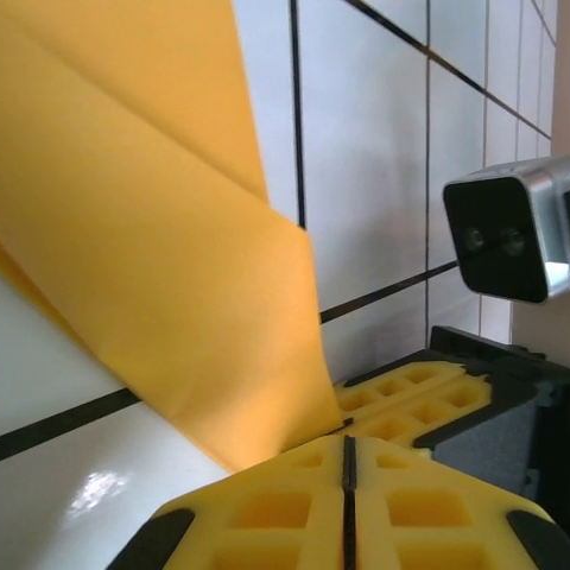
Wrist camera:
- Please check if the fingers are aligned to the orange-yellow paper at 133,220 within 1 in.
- No.
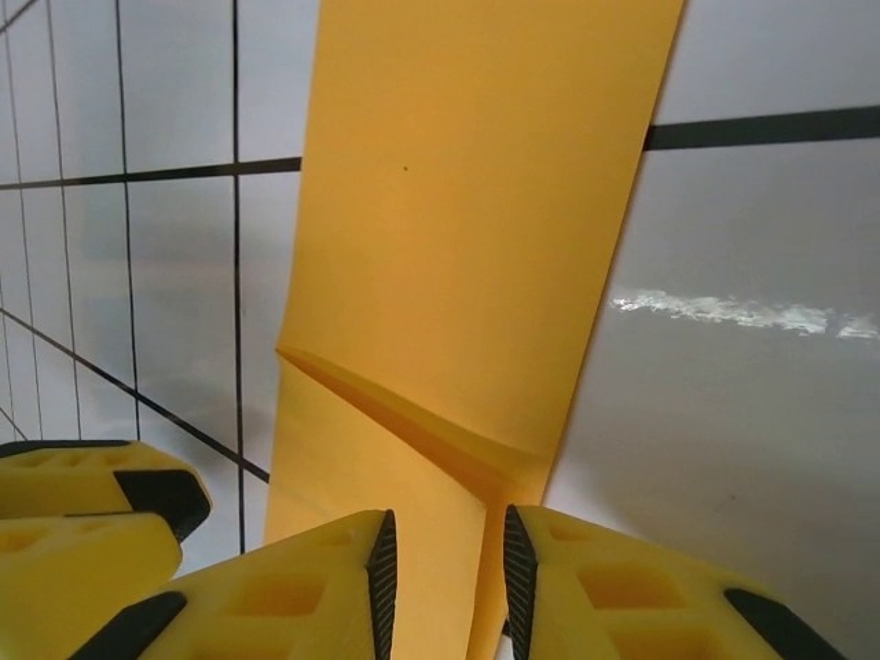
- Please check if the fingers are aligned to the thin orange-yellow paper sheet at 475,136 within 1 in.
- No.
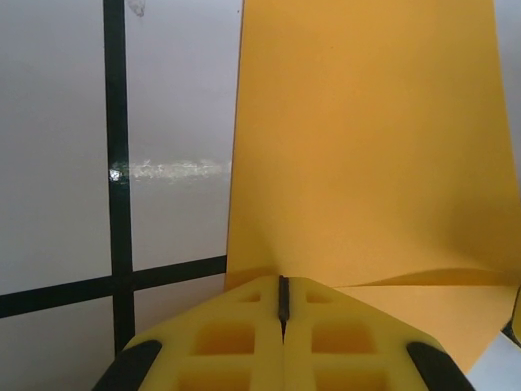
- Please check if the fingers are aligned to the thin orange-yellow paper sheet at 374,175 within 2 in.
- Yes.
